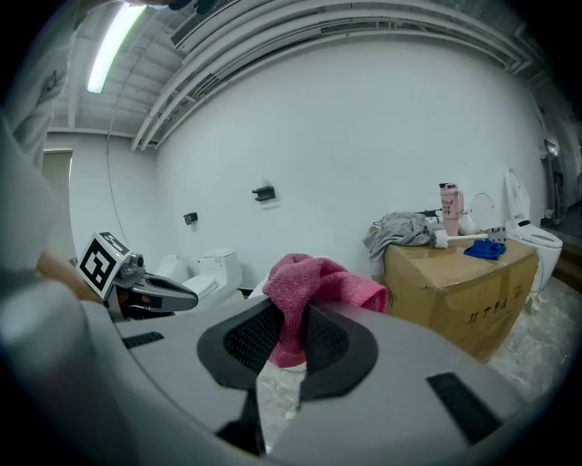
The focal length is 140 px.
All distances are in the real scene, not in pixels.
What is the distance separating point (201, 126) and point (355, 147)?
1.724 meters

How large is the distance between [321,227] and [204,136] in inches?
65.02

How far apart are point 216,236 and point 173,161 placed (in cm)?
137.1

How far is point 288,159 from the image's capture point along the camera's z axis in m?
1.037

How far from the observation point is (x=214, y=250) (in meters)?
1.224

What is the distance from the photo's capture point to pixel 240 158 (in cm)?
116.3

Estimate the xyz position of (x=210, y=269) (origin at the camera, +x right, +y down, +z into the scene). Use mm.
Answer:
(-757, 363, 1122)

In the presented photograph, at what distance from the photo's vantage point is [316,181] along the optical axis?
3.303ft

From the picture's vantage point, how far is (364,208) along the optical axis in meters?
0.939

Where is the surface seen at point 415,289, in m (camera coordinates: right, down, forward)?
(0.366, 0.179, 0.312)

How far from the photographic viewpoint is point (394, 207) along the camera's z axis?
86.3 cm

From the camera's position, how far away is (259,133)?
1.058 m

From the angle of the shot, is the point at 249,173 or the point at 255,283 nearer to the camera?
the point at 249,173

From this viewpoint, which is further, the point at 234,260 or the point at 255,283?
the point at 255,283

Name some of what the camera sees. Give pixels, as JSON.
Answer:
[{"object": "toilet brush", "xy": [458, 238]}, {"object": "pink bottle", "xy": [448, 208]}]

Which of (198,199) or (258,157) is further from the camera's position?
(198,199)

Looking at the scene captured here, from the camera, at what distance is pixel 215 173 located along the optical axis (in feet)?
4.207

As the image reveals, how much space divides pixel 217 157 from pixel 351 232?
1.483m
